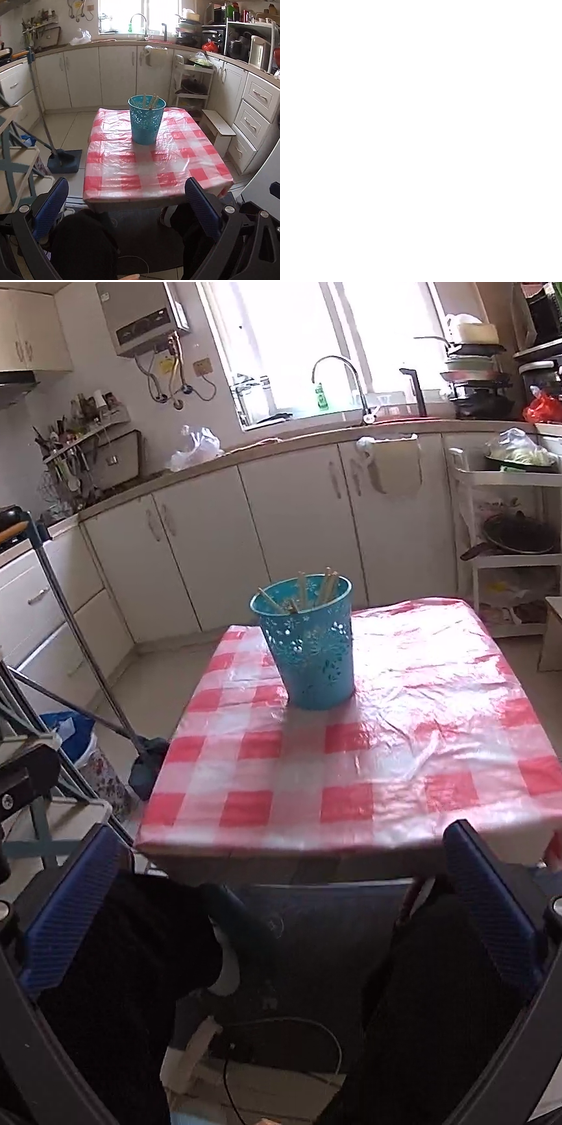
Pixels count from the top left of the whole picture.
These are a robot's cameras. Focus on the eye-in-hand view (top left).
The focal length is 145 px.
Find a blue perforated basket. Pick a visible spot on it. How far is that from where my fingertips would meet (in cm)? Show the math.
Where the fingertips would meet: pixel (125, 175), depth: about 13.1 cm
Blue perforated basket: pixel (146, 121), depth: about 48.8 cm
Ahead = object depth - fingertip depth = 48.8 - 13.1 = 35.7 cm
Right of the fingertips: about 7.1 cm
Down from the fingertips: about -9.0 cm
Total distance = sqrt(ahead^2 + right^2 + down^2) = sqrt(35.7^2 + 7.1^2 + (-9.0)^2) = 37.5 cm
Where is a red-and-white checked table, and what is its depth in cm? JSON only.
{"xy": [149, 170], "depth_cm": 45.6}
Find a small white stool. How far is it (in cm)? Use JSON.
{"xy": [219, 128], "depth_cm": 94.3}
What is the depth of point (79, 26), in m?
1.405
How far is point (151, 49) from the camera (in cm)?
109.5
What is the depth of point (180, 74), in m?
1.169
